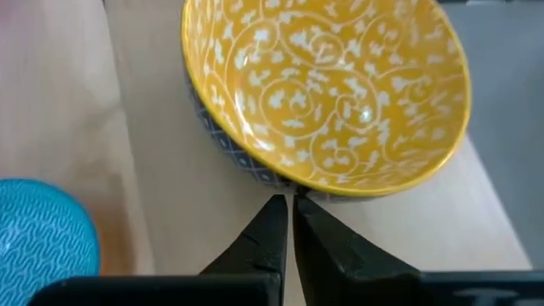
Guess how far point <496, 91> is from the lens. Give it in millimetres. 1568
How far does point <219, 200> lie from the point of view of this shot? Give it in millimetres. 287
What distance separates point <530, 135> from point <174, 137>? Give it in millimetres. 1819
Depth comparison between point <174, 137> and point <530, 135>: which is farther? point <530, 135>
Is point <50, 161> less than 140 millimeters from the camera? Write 1 for yes and 0 for no. 0
Please tell me the depth of point <8, 32> as seen from the camera. Give it in millimetres. 289
If I drew a straight line from point <50, 161> to point <8, 32>, how long would it be? Give it in millimetres. 136
